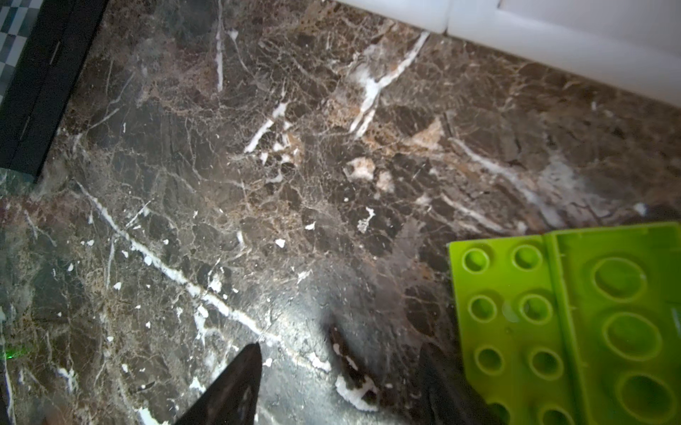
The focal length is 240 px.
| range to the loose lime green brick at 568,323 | 77 millimeters. |
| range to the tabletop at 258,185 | 147 millimeters. |
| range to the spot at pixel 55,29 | 230 millimeters. |
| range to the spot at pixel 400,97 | 124 millimeters. |
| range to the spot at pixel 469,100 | 111 millimeters. |
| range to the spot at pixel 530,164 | 99 millimeters. |
